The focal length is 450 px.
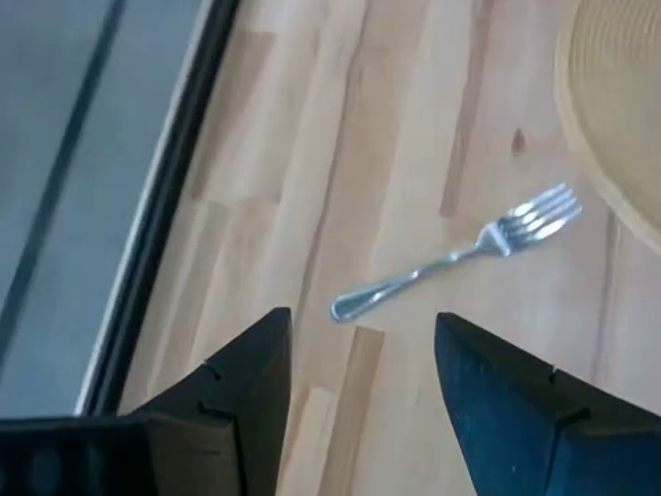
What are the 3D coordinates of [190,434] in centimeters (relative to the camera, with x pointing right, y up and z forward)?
(-1.5, -2.0, 4.6)

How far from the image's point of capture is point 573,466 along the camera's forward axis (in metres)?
0.06

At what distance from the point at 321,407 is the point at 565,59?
32.5 cm

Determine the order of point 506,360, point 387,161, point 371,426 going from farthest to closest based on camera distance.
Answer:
point 387,161, point 371,426, point 506,360

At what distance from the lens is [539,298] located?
0.31m

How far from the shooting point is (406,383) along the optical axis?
321mm

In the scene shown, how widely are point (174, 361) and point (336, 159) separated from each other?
0.712 ft

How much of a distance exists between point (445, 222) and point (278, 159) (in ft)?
0.50

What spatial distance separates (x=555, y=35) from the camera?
1.156ft

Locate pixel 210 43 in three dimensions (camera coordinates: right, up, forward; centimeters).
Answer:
(-11.3, 19.1, 41.6)

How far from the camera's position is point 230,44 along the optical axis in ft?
1.41

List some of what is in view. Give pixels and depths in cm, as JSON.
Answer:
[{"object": "fork", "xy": [455, 255], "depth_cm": 33.3}]

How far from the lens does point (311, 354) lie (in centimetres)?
34.3

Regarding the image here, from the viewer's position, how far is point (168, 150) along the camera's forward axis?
0.40 meters

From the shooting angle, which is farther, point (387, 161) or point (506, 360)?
point (387, 161)

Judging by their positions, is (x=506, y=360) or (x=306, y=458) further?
(x=306, y=458)

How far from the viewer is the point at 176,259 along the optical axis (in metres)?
0.39

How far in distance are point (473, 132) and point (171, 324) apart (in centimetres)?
29.3
